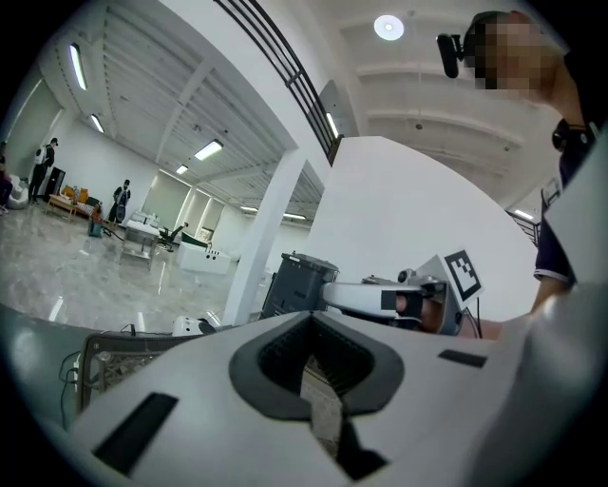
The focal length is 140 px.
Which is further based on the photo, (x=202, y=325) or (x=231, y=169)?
(x=231, y=169)

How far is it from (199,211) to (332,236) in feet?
19.59

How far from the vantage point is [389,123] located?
12.178ft

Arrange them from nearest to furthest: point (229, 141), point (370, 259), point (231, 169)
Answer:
point (370, 259) < point (229, 141) < point (231, 169)

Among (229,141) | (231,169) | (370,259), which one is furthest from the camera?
(231,169)

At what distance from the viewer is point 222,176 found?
11.921 feet

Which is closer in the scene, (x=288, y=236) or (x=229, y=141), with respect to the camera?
(x=229, y=141)

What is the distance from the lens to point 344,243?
2.09 m

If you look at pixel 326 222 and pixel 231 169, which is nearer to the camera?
pixel 326 222

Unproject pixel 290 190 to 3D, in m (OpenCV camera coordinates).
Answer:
(-0.201, -0.669, 1.758)

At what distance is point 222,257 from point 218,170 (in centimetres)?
257.9

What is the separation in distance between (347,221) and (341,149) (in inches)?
64.47

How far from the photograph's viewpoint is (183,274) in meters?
2.73

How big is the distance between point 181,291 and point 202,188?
4.93m

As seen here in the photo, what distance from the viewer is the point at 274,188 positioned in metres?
1.67

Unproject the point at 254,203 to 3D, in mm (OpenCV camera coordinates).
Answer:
(-2039, -1578, 5346)

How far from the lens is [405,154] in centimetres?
201.8

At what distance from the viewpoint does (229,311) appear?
1.47 m

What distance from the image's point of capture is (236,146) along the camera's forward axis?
232.4cm

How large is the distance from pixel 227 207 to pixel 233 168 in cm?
324.3

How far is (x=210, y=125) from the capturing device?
176.1 centimetres

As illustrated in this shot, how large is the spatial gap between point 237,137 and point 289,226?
3887mm

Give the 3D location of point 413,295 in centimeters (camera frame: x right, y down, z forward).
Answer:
(11.0, 5.4, 12.2)
